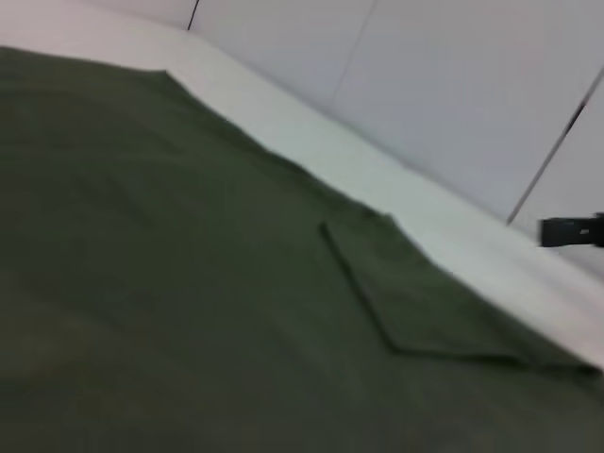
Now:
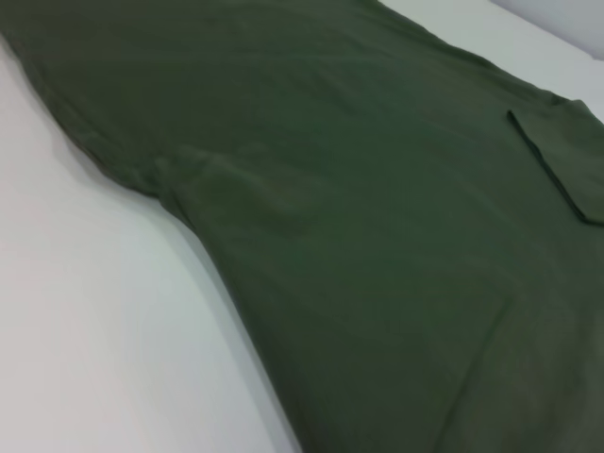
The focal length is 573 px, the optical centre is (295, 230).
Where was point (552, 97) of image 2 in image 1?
[365, 210]
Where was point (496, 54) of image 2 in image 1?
[313, 160]
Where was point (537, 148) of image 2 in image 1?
[349, 265]
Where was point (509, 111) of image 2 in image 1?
[322, 223]
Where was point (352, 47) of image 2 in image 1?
[158, 146]
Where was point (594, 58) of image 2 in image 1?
[403, 167]
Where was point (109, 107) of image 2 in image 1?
out of view
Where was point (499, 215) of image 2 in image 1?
[306, 352]
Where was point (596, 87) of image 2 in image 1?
[406, 197]
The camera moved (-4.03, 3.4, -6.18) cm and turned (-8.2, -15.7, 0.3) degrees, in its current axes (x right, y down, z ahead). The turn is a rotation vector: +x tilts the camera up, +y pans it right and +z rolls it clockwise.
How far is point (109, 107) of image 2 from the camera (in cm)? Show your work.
Same point in image 1: out of view, so can't triangulate
Depth by eye: about 38.2 cm
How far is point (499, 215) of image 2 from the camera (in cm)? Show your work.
Same point in image 1: (306, 352)
Lens distortion: small
Corrected for the turn = (306, 352) rotated by (8.2, 15.7, -0.3) degrees = (467, 271)
Parallax in y = 271 - 215 = 56 px
Pixels from centre = 271 - 230 = 41 px
Depth = (focal length * move down - pixels from centre * move ahead) / parallax = (573 * 3.4 - 41 * (-6.18)) / 56 = (1948.2 - (-253.38)) / 56 = 2201.58 / 56 = 39.3 cm
